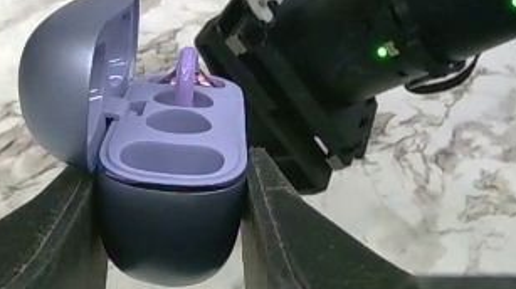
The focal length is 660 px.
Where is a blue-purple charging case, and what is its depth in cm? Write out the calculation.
Pixel: (168, 162)
Edges: (67, 5), (227, 256)
Size in pixels = √((227 - 67)² + (256 - 5)²) = 298 px
Actual size ≈ 5.5 cm
Depth = focal length · actual size / size in pixels = 660 · 5.5 / 298 = 12.2 cm
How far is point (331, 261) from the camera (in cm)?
8.4
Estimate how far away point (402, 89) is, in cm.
54.3
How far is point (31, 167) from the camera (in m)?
0.39
